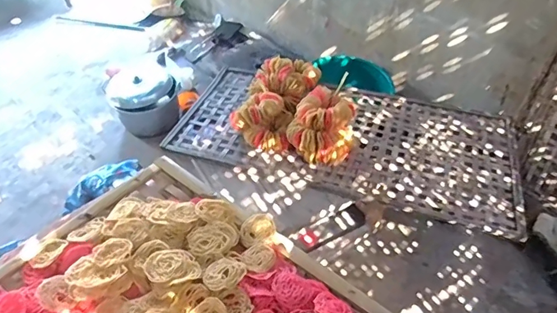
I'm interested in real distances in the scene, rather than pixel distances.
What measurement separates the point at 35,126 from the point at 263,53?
1284mm

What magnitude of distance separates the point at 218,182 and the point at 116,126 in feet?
3.249

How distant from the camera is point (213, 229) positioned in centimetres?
77.3

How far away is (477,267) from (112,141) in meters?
1.694

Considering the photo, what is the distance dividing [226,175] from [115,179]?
1.689 feet

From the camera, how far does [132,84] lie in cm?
209.8

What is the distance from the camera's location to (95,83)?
2.578 meters

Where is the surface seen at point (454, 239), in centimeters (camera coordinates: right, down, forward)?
(65.8, 31.2, 168.2)

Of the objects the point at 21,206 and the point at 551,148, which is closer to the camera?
the point at 551,148

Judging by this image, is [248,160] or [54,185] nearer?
[248,160]

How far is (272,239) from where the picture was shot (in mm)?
784

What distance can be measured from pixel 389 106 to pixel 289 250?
3.774 ft

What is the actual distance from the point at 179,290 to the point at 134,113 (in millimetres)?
1571

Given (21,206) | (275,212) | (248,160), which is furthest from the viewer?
(21,206)

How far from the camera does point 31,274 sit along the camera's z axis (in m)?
0.739

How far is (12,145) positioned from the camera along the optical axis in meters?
2.209

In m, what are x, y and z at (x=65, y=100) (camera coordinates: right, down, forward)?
(-1.196, -0.314, 2.489)

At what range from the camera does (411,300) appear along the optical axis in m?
1.530

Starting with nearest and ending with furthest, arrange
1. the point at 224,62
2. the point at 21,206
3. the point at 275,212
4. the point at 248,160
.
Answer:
1. the point at 275,212
2. the point at 248,160
3. the point at 21,206
4. the point at 224,62

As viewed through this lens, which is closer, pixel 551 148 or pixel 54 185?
pixel 551 148

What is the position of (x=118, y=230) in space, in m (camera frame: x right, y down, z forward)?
(-0.275, 0.128, 0.764)

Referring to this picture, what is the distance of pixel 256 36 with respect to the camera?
2.619 m

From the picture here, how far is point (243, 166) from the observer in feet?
5.067
